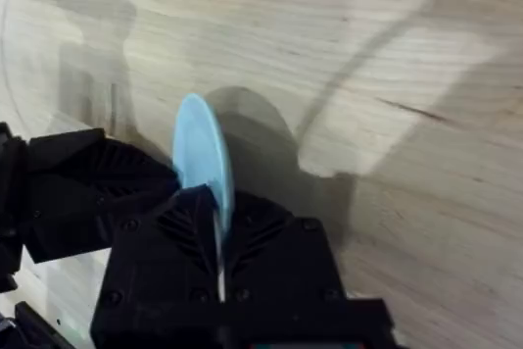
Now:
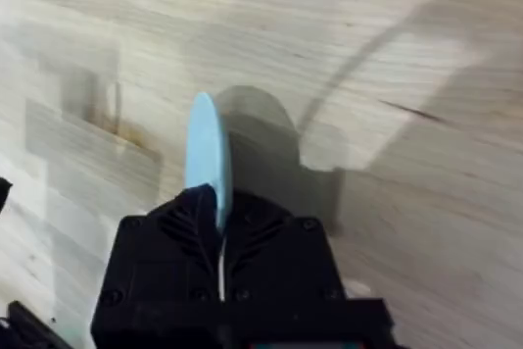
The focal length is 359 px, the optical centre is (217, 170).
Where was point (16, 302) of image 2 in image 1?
[23, 302]
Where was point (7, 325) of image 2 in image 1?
[14, 326]
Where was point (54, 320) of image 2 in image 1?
[58, 321]
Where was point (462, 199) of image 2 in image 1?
[471, 206]
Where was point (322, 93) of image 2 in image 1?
[321, 93]
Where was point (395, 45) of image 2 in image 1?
[397, 41]
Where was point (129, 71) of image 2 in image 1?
[124, 71]
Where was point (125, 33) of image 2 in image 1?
[119, 32]
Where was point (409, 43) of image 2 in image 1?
[413, 38]
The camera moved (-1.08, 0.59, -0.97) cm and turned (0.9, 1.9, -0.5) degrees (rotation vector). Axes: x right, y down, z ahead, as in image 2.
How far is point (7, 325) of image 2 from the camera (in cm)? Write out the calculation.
Same point in image 1: (14, 326)
Lens distortion: small
Without the rotation = (14, 326) rotated by (-0.9, -1.9, 0.5) degrees = (-5, 334)
Parallax in x = -5 - 7 = -12 px
Pixels from centre = -5 - 217 = -222 px
Depth = (focal length · move right - pixels from centre · move ahead) / parallax = (359 · (-1.08) - (-222) · (-0.97)) / (-12) = (-387.72 - 215.34) / (-12) = -603.06 / (-12) = 50.3 cm
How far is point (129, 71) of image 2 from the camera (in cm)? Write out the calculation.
Same point in image 1: (124, 71)
Lens distortion: small
Without the rotation = (124, 71) rotated by (-0.9, -1.9, 0.5) degrees = (112, 75)
Parallax in x = 112 - 129 = -17 px
Pixels from centre = 112 - 217 = -105 px
Depth = (focal length · move right - pixels from centre · move ahead) / parallax = (359 · (-1.08) - (-105) · (-0.97)) / (-17) = (-387.72 - 101.85) / (-17) = -489.57 / (-17) = 28.8 cm
